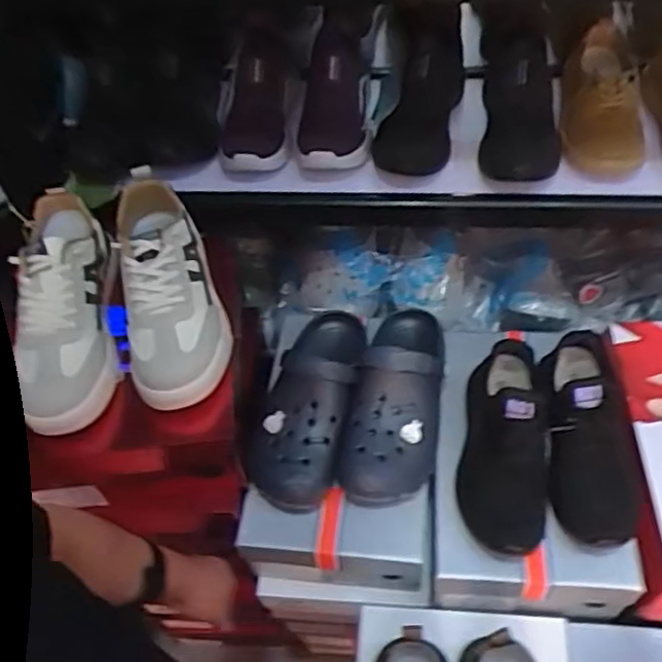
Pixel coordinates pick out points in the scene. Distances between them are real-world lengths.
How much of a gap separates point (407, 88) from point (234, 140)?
8.88 inches

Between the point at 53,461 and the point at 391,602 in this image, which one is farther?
the point at 391,602

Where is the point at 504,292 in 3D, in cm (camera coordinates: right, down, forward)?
(25.8, -5.8, 102.0)

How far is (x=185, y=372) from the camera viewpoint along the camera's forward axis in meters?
0.659

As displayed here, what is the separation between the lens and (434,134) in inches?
35.00

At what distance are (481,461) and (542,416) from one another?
8.1 centimetres

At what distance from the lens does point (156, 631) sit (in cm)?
56.6

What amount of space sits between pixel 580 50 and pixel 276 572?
0.778m

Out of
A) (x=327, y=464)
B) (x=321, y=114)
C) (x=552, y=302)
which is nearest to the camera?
(x=327, y=464)

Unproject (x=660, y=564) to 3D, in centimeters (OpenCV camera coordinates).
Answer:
(32.5, 23.1, 67.5)

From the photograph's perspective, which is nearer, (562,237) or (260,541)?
(260,541)

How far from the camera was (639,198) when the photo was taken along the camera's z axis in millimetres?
804

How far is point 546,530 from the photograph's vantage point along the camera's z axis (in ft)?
2.313

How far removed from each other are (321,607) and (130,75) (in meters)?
0.717

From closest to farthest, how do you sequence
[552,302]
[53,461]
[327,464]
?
1. [53,461]
2. [327,464]
3. [552,302]

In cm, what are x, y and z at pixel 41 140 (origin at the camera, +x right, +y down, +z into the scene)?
(-36.2, -23.9, 85.5)

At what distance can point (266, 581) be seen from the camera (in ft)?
2.699

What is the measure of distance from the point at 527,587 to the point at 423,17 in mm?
788

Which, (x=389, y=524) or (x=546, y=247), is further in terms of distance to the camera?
(x=546, y=247)

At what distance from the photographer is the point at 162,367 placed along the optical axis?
2.178 feet

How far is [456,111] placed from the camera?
91.4cm

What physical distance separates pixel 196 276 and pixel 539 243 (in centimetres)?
55.5

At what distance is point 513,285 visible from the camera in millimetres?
1033
